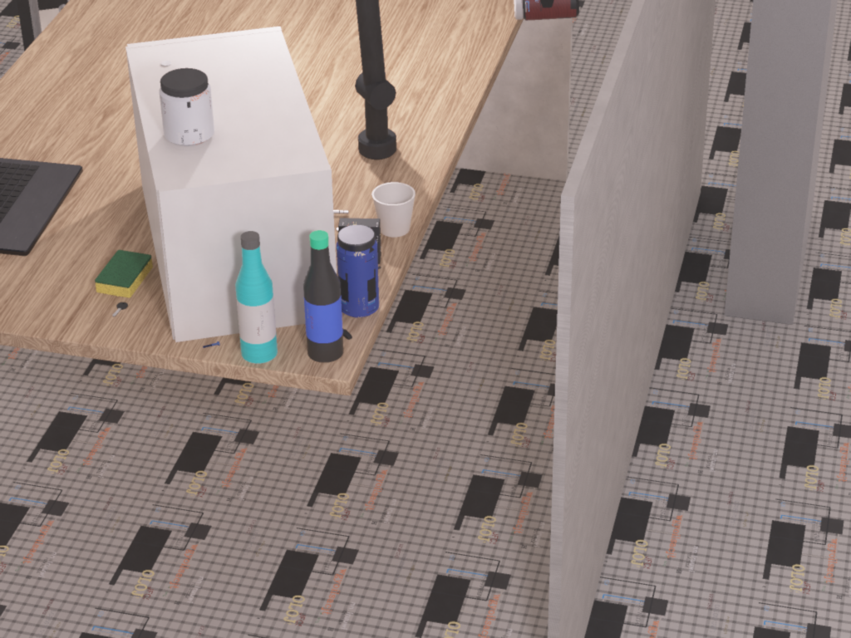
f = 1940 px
Give me the range from the camera to the spot at pixel (226, 68). No need to be exact.
3.4 metres
Tell me how far into the scene the bottle located at (255, 304) sits, measured from the camera. No need to be exact.
3.1 metres
Give the depth of the spot at pixel (127, 327) relative to the camera. No need to be exact.
3.3 metres
